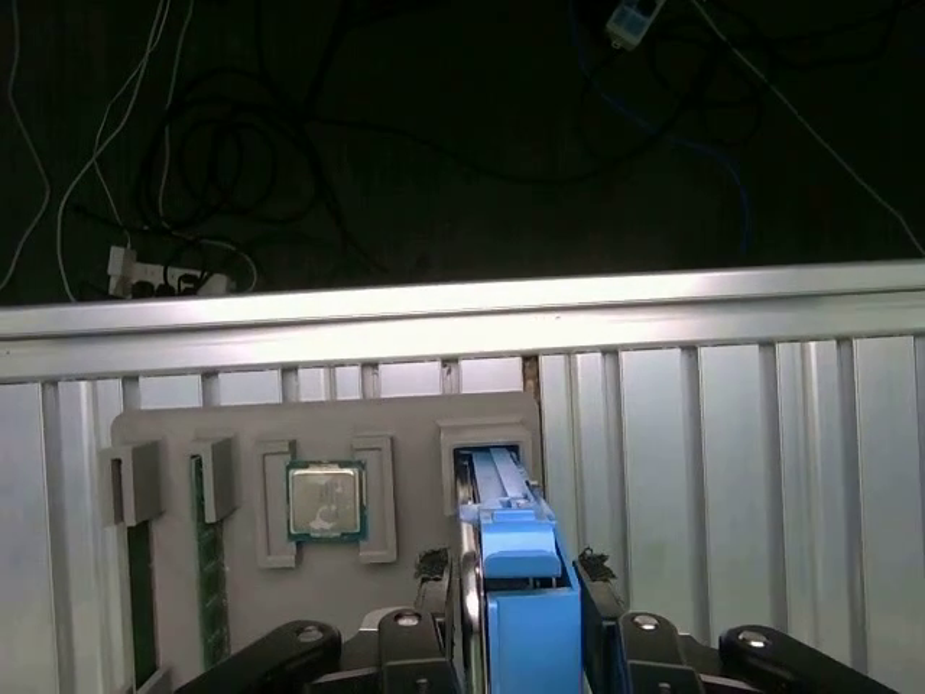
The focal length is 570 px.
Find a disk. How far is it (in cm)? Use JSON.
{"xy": [509, 542], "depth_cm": 12.9}
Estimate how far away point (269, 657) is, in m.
0.093
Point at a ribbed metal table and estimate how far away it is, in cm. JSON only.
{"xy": [723, 479], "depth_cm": 28.1}
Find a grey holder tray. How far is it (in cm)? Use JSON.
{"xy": [412, 420], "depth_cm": 27.2}
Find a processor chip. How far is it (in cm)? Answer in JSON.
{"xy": [325, 500], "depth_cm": 25.8}
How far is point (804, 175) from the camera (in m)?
1.081
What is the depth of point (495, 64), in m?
1.071
